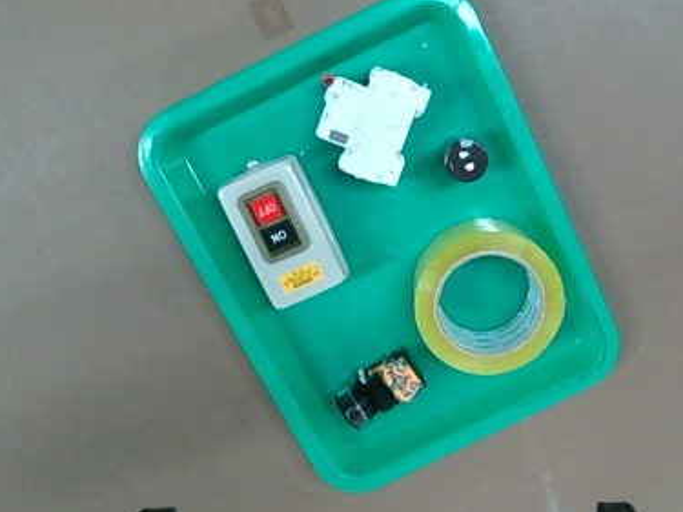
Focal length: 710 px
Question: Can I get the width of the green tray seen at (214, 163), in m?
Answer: 0.261m

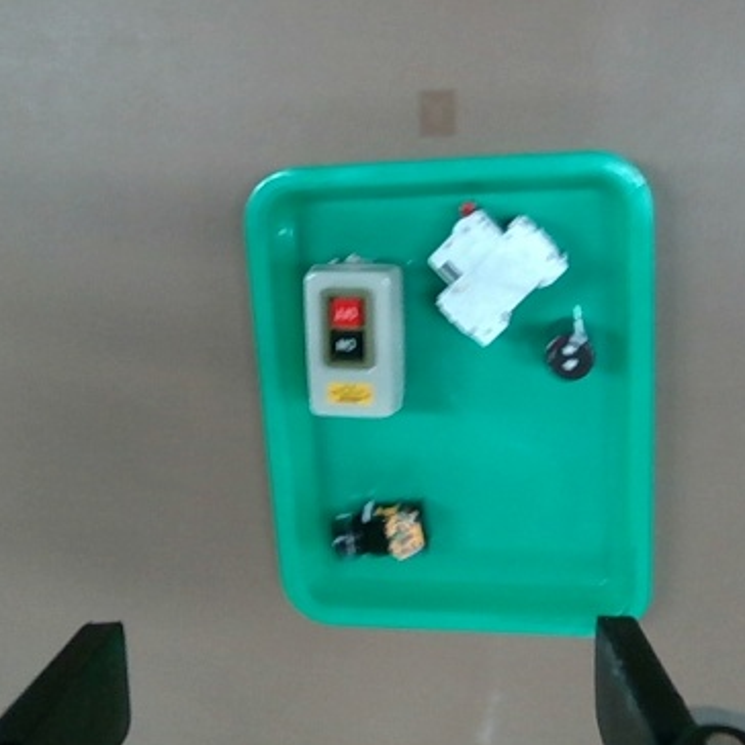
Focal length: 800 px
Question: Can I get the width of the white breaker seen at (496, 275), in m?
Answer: 0.078m

